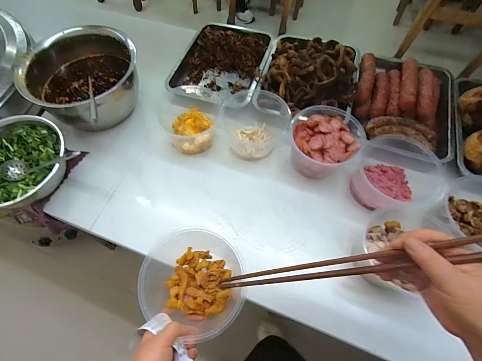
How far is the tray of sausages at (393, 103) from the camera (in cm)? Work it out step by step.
Endpoints: (442, 68), (443, 163)
Physical size ≈ 25.9 cm
Size in pixels = √((443 - 442)² + (163 - 68)²) = 95 px
Focal length ≈ 250 px
Distance = focal length · physical size / size in pixels = 250 · 25.9 / 95 = 68.2 cm
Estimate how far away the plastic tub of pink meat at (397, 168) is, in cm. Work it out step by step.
Endpoints: (349, 179), (446, 179)
Physical size ≈ 22.1 cm
Size in pixels = 446 - 349 = 97 px
Distance = focal length · physical size / size in pixels = 250 · 22.1 / 97 = 57.0 cm
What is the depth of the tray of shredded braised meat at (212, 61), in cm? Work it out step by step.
Endpoints: (165, 88), (271, 38)
Physical size ≈ 37.6 cm
Size in pixels = √((271 - 165)² + (88 - 38)²) = 117 px
Distance = focal length · physical size / size in pixels = 250 · 37.6 / 117 = 80.3 cm
